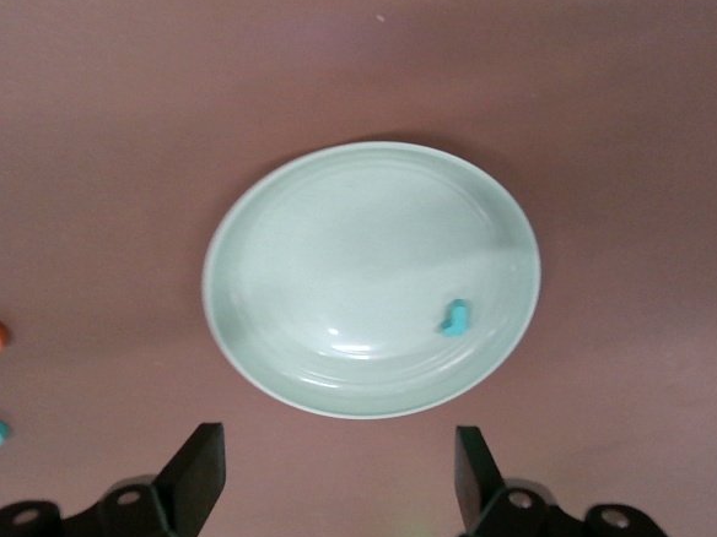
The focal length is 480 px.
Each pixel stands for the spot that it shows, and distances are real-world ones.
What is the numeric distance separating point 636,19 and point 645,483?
41.6cm

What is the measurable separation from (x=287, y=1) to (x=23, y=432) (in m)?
0.365

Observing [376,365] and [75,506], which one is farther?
[75,506]

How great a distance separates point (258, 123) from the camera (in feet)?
0.822

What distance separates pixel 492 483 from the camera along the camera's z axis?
116 mm

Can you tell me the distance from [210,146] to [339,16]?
3.70 inches

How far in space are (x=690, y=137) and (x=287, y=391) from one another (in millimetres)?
291

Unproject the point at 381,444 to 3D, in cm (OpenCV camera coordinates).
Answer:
(1.9, 14.7, 39.3)

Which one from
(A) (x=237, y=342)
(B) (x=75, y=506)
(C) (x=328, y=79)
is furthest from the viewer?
(B) (x=75, y=506)

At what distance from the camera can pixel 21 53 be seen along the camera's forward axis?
230 millimetres

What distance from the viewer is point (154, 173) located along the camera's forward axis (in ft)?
0.863

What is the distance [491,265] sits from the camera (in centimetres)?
29.7

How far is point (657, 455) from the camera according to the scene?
41.8cm

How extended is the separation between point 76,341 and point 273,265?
0.150m

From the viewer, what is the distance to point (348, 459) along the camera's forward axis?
0.401 metres

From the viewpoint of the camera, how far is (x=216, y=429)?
0.487 feet

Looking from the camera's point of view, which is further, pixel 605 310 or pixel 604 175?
pixel 605 310

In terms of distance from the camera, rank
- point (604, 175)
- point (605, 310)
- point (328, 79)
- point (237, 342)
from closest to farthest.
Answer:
point (328, 79), point (604, 175), point (237, 342), point (605, 310)

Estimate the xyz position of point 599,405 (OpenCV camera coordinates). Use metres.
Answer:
(0.197, 0.112, 0.378)

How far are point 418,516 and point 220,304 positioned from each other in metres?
0.309

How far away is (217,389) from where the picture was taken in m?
0.352

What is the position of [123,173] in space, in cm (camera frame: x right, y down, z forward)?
(-12.8, -5.2, 26.3)

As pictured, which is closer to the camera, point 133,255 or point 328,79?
point 328,79
